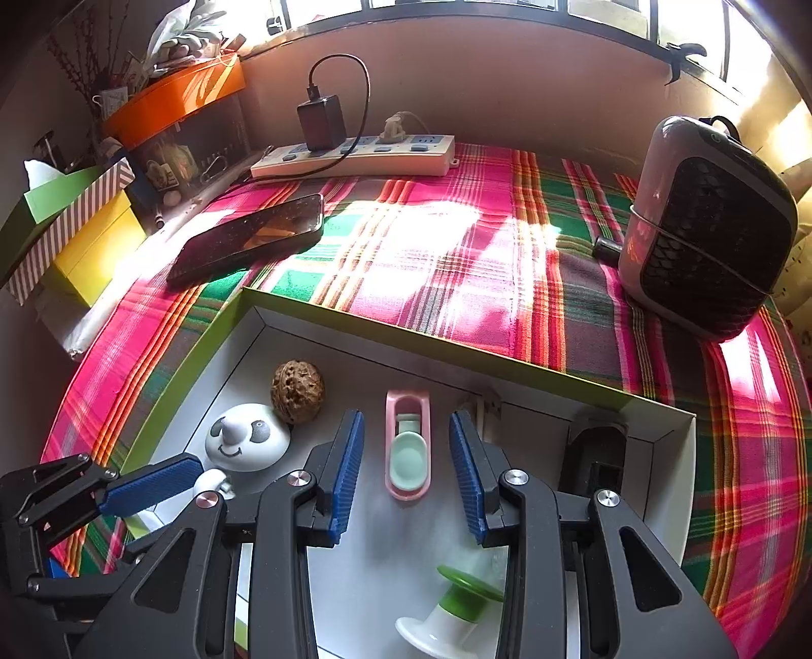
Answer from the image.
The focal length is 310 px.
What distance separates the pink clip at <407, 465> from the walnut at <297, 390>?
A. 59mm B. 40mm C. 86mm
A
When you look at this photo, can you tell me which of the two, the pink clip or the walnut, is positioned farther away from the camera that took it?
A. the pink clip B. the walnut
B
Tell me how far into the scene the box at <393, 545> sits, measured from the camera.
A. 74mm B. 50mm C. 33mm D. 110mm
D
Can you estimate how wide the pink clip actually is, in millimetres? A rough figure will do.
17mm
